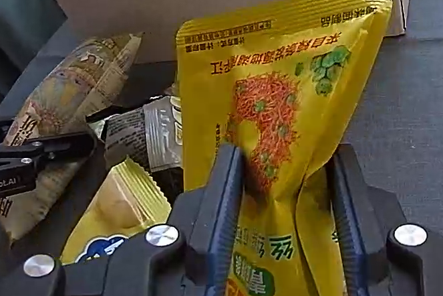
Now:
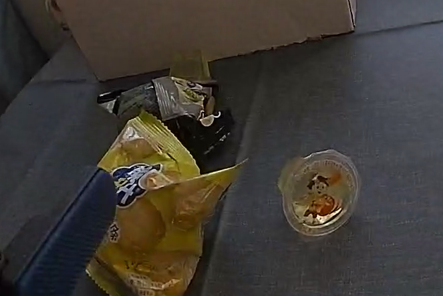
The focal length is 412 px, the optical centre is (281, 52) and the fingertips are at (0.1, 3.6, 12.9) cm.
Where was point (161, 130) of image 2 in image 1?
[147, 188]
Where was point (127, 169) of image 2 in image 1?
[105, 241]
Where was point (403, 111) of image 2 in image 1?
out of view
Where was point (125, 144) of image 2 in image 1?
[104, 206]
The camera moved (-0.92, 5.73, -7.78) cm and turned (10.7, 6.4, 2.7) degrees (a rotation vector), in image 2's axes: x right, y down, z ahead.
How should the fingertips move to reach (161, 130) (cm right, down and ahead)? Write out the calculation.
Same point in image 1: (147, 188)
Lens distortion: noticeable, but triangulation still works here
Without the rotation = (147, 188) rotated by (-10.7, -6.4, -2.7) degrees = (89, 298)
Shift in y = 298 - 130 = 168 px
Pixels from centre = 298 - 52 = 246 px
Depth = (focal length × move down - pixels from centre × move ahead) / shift = (412 × 5.73 - 246 × (-7.78)) / 168 = (2360.76 - (-1913.88)) / 168 = 4274.64 / 168 = 25.4 cm
Right of the camera ≈ -7.7 cm
Down from the camera ≈ 5.1 cm
Offset = (right, down, depth) - fingertips = (-7.7, 5.1, 25.4) - (0.1, 3.6, 12.9) = (-7.8, 1.5, 12.5) cm
Between the fingers? no
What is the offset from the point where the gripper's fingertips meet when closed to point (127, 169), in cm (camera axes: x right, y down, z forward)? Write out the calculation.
Same point in image 1: (105, 241)
Lens distortion: too large to triangulate
Depth ≈ 21.6 cm
Right of the camera ≈ -8.7 cm
Down from the camera ≈ 6.6 cm
Offset = (right, down, depth) - fingertips = (-8.7, 6.6, 21.6) - (0.1, 3.6, 12.9) = (-8.8, 3.0, 8.7) cm
Between the fingers? no
